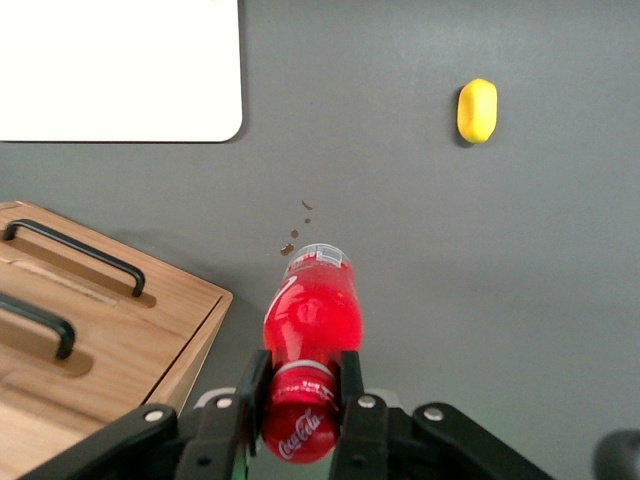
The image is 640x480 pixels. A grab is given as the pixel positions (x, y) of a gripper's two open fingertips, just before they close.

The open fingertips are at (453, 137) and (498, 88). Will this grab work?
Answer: Yes

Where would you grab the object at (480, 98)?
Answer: [[474, 145], [478, 77]]

